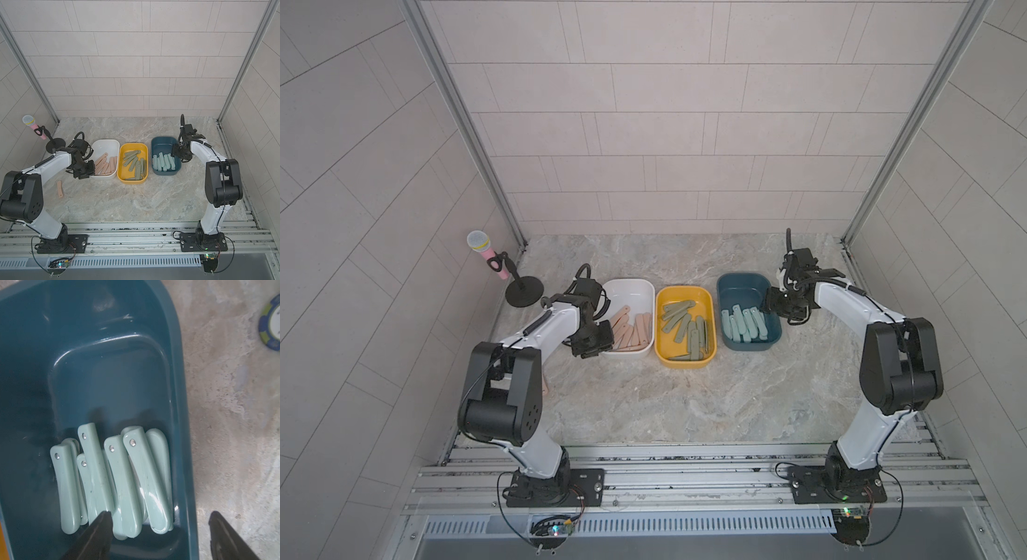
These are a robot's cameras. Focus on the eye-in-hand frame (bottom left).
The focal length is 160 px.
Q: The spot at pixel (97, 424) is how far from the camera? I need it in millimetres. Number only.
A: 181
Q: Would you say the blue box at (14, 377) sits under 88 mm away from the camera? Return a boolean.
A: False
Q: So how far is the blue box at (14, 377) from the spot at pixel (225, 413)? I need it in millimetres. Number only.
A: 207
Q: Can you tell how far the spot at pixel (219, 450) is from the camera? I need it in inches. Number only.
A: 5.6
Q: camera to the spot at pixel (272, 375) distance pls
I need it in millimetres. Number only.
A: 121
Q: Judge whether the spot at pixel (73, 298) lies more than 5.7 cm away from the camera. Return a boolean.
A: True
